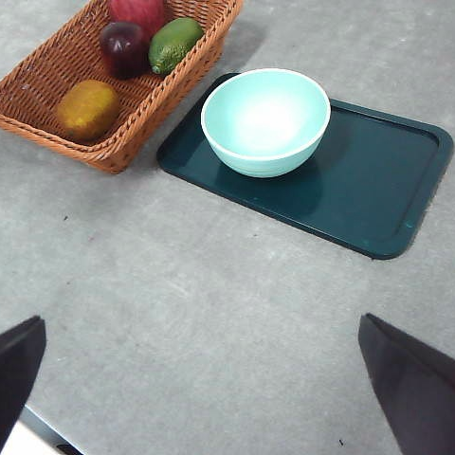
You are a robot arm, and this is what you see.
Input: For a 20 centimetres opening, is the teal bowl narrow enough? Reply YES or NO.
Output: YES
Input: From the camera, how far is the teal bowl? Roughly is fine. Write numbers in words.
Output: Forty-five centimetres
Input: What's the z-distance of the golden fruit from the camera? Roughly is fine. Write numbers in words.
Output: Forty-five centimetres
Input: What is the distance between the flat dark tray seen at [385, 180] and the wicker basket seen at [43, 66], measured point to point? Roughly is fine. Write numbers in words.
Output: Forty centimetres
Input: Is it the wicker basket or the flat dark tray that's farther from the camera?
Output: The wicker basket
